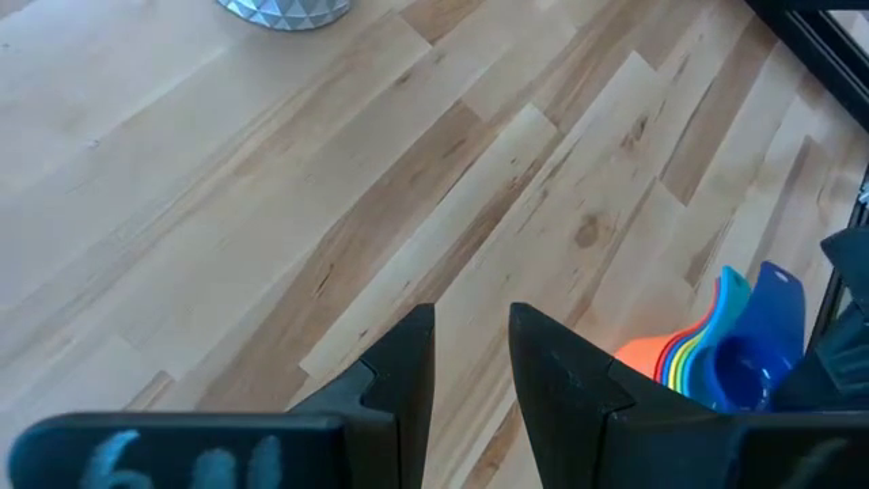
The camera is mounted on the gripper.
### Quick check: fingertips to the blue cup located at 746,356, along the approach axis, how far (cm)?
Approximately 15.7 centimeters.

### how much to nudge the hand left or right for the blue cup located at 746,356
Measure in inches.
For the blue cup located at 746,356: 7.8 inches right.

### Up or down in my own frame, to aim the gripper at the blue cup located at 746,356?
In the gripper frame, the vertical direction toward the blue cup located at 746,356 is down.

